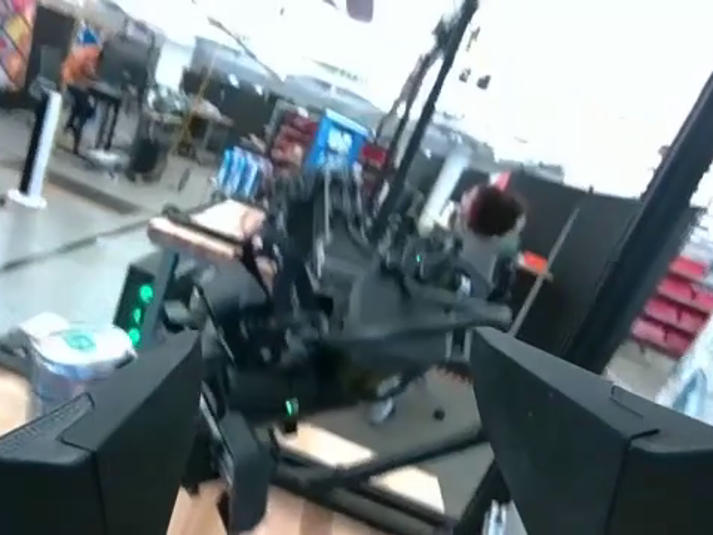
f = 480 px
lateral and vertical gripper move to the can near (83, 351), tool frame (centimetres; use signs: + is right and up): (-12.9, -8.2)
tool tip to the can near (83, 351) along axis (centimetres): 14.7
